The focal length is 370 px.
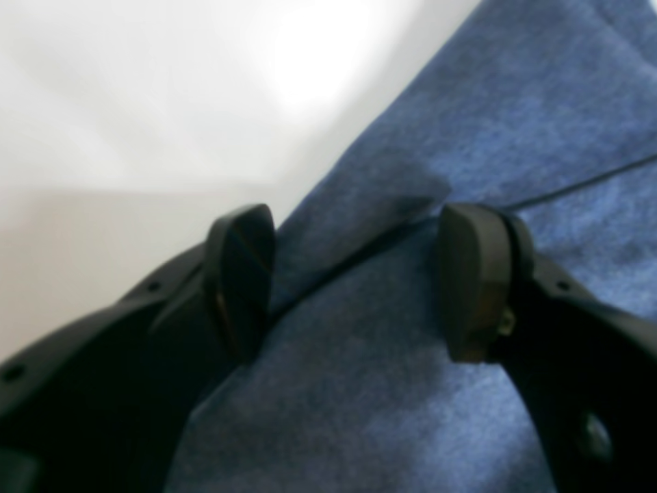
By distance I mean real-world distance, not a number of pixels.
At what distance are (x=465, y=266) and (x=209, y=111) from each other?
0.09 m

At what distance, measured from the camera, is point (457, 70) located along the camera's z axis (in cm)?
11.6

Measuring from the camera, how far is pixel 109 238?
0.12m

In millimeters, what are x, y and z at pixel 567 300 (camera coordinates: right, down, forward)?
(46, 11, 67)

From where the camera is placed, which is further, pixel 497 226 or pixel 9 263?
pixel 9 263

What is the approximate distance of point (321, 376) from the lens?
0.345ft

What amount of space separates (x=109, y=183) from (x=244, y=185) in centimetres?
4.0

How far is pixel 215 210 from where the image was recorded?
0.12 meters

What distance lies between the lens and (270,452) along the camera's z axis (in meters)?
0.10

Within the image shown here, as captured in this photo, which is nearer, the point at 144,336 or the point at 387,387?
the point at 144,336

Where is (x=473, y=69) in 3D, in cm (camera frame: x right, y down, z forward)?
(4.7, -5.7, 11.5)

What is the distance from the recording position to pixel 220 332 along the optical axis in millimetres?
88

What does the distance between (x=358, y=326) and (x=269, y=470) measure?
0.05 meters

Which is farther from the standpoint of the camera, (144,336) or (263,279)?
(263,279)

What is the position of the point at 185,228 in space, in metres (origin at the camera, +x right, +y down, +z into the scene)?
(-0.044, -0.006, 0.122)

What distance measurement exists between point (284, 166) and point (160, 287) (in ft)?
0.19

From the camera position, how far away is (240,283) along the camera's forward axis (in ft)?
0.30

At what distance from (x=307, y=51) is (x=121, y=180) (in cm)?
7.2

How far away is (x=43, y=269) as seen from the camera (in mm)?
120

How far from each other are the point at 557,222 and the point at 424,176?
5.0cm

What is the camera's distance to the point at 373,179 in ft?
0.36
